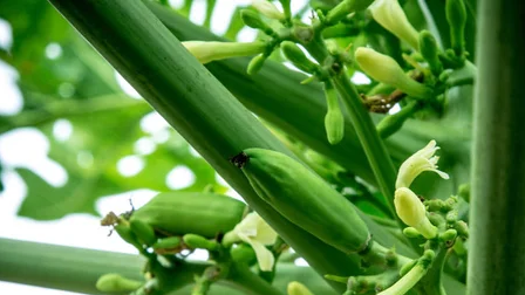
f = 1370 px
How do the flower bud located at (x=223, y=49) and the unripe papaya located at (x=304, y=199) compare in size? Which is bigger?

the unripe papaya

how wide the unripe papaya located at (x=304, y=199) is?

0.9 inches

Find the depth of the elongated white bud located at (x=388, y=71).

28.2 inches

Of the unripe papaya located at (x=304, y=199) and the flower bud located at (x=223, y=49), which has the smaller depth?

the unripe papaya

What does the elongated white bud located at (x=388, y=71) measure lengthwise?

1.8 inches

